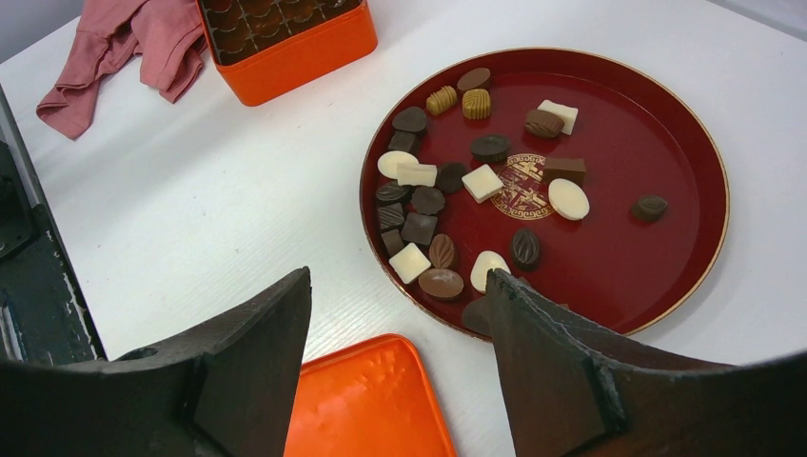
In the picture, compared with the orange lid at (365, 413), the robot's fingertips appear higher.
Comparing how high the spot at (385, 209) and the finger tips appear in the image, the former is higher.
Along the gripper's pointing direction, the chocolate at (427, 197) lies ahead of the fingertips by 0.17 m.
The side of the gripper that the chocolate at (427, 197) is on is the right.
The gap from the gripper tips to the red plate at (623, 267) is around 0.25 m.
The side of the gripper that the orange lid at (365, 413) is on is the left.
